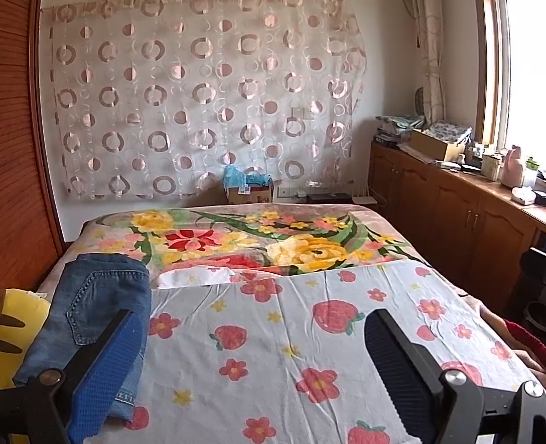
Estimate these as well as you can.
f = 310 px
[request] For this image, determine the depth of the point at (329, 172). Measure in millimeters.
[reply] 2175 mm
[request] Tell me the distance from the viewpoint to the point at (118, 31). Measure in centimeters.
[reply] 149.8 cm
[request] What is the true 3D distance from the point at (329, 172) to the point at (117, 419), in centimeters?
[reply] 208.5 cm
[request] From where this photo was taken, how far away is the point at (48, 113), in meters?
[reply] 1.561 m
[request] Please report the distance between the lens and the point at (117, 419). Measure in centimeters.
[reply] 25.4 cm
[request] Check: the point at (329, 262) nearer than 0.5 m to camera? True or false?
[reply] false
